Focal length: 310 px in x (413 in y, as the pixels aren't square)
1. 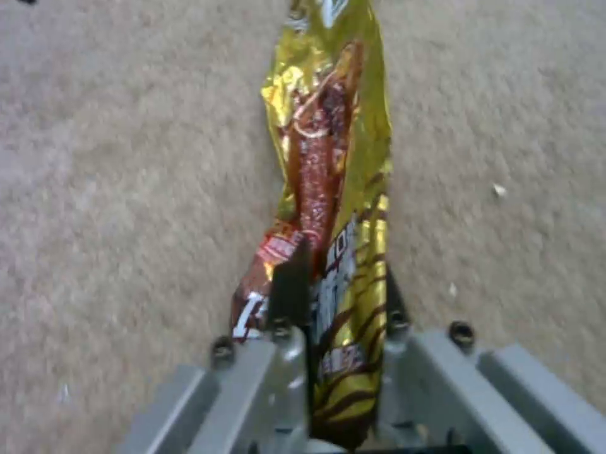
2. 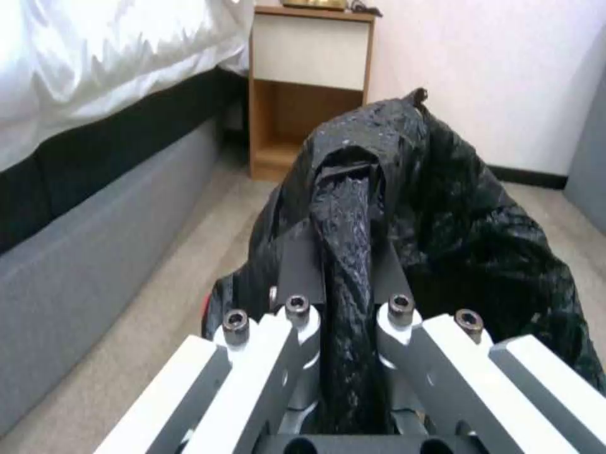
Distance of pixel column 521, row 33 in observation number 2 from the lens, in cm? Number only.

111

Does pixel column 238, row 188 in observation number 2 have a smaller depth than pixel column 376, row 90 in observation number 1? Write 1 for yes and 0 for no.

0

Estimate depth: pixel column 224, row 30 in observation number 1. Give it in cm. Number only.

19

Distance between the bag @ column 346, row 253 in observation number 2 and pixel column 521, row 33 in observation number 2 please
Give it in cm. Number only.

138

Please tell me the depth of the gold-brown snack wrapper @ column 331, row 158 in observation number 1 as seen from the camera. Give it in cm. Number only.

13

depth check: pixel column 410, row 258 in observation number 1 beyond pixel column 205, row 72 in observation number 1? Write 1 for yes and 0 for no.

0

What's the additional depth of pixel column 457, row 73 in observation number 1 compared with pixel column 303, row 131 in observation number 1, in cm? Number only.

4

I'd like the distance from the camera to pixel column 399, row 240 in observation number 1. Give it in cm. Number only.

14

